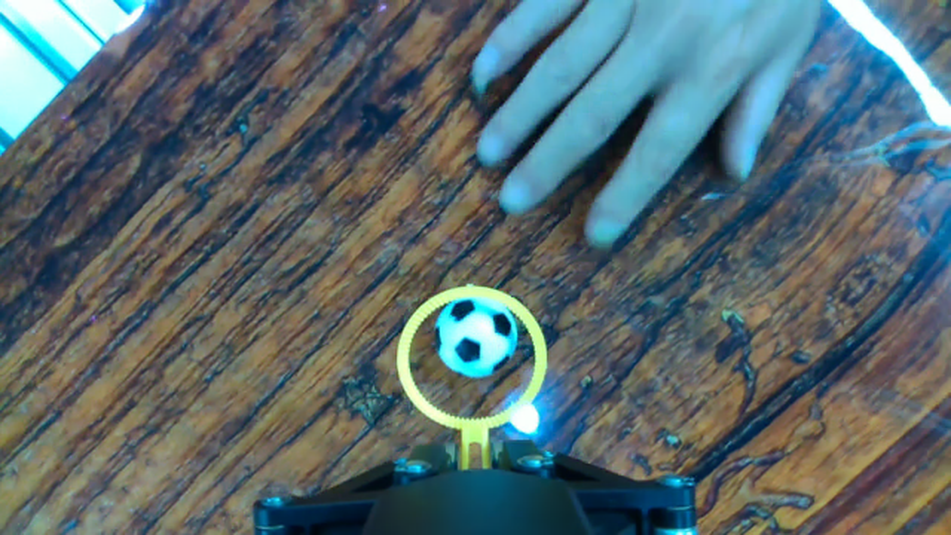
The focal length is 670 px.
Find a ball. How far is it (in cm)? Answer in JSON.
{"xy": [477, 329], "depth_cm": 26.7}
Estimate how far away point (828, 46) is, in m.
0.305
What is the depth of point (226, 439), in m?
0.299
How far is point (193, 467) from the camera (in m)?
0.299
